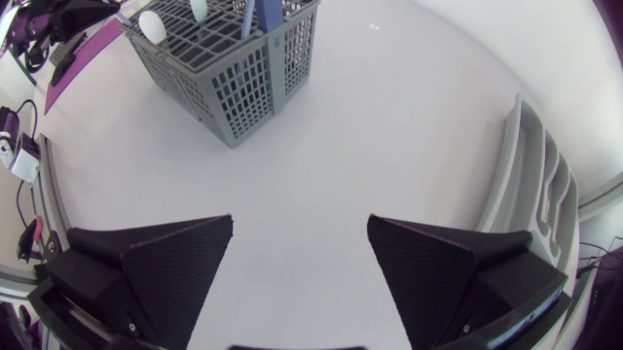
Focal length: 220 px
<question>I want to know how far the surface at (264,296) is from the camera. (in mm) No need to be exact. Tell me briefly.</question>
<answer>About 179mm from the camera.</answer>
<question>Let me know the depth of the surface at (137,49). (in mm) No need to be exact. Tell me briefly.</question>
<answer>About 192mm.</answer>
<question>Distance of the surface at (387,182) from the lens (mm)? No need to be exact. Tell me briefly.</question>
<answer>229mm, roughly.</answer>
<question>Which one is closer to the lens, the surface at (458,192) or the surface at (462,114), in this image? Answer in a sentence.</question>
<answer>The surface at (458,192) is the nearer one.</answer>
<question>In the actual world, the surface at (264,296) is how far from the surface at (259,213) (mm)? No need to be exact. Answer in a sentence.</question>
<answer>The distance is about 82mm.</answer>
